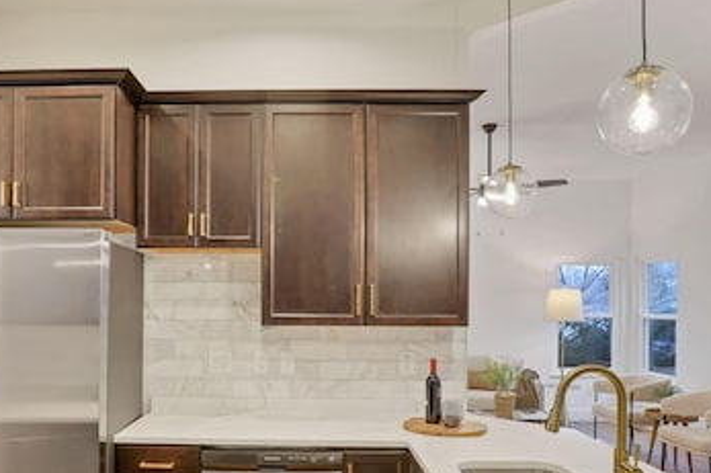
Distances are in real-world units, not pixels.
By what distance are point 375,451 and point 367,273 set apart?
83cm

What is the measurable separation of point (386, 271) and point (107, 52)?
189cm

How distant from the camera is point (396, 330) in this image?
3.37m

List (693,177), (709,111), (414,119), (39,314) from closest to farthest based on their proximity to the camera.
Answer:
(39,314), (414,119), (709,111), (693,177)

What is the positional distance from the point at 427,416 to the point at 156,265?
1573 mm

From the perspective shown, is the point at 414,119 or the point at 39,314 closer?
the point at 39,314

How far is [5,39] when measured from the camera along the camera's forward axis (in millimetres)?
3487

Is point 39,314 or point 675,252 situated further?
point 675,252

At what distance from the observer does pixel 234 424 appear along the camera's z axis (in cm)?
301

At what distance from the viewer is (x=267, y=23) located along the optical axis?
355 cm

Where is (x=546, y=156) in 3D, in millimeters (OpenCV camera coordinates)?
(1940, -787, 7147)

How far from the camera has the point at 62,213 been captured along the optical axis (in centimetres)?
281

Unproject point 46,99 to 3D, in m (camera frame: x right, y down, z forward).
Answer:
(-1.36, -0.60, 2.87)

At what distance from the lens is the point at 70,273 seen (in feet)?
8.48

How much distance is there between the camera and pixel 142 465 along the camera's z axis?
2.70 m

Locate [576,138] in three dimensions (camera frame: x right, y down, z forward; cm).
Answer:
(201, -87, 642)

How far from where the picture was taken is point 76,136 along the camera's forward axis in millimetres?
2862

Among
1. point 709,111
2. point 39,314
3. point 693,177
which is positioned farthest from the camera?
point 693,177

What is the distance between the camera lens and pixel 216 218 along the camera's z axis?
311cm

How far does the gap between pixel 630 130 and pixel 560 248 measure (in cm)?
628

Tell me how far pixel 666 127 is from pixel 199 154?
194 cm

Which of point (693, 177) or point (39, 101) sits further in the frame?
point (693, 177)

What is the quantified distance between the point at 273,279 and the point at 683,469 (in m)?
5.04
